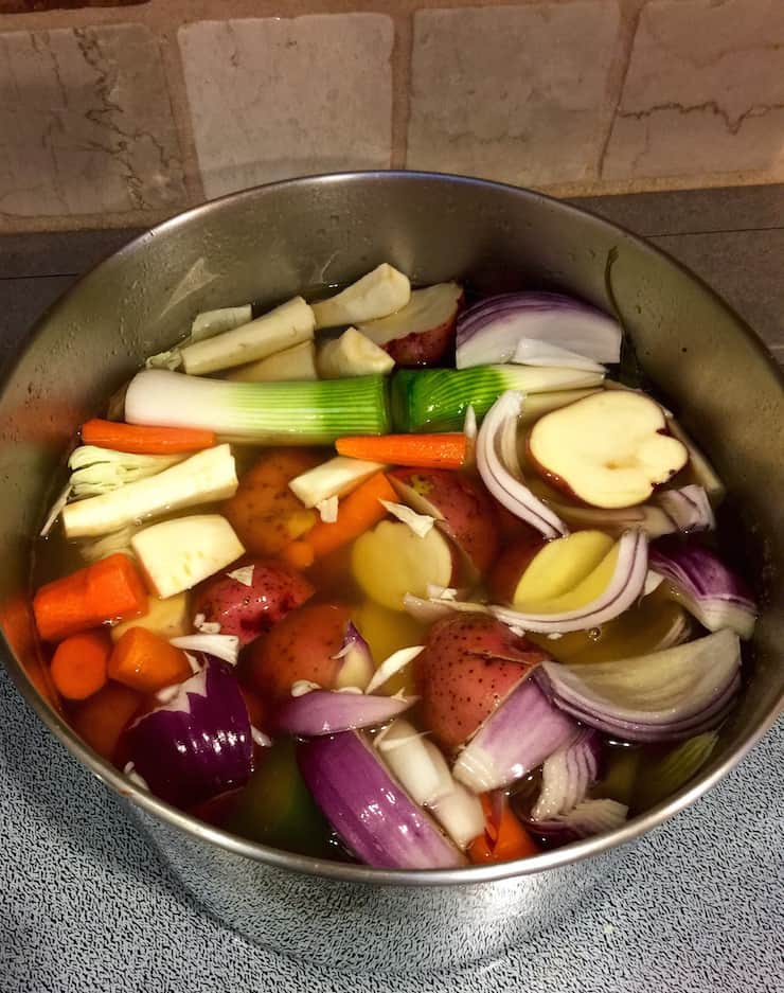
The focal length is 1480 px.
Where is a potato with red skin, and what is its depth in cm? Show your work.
Location: (468, 673)
Edge pixels: (430, 730), (502, 624)
Size in the image = √((502 − 430)² + (730 − 624)²) = 128 px
Actual size ≈ 4.9 cm
Depth = focal length × actual size / size in the image = 1480 × 4.9 / 128 = 56.7 cm
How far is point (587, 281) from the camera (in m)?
0.68
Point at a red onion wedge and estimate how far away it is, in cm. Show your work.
Location: (651, 690)
Edge pixels: (551, 698), (740, 679)
Size in the image = √((740 − 551)² + (698 − 679)²) = 190 px
Actual size ≈ 7.2 cm
Depth = focal length × actual size / size in the image = 1480 × 7.2 / 190 = 56.1 cm
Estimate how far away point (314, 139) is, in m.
0.72
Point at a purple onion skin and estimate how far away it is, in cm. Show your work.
Location: (371, 805)
Edge pixels: (303, 742), (449, 867)
Size in the image = √((449 − 303)² + (867 − 742)²) = 192 px
Actual size ≈ 6.9 cm
Depth = focal length × actual size / size in the image = 1480 × 6.9 / 192 = 53.2 cm
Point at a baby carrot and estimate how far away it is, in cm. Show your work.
Location: (145, 438)
Edge pixels: (82, 433), (214, 442)
Size in the image = √((214 − 82)² + (442 − 433)²) = 132 px
Actual size ≈ 5.9 cm
Depth = focal length × actual size / size in the image = 1480 × 5.9 / 132 = 66.2 cm
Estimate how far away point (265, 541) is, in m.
0.63
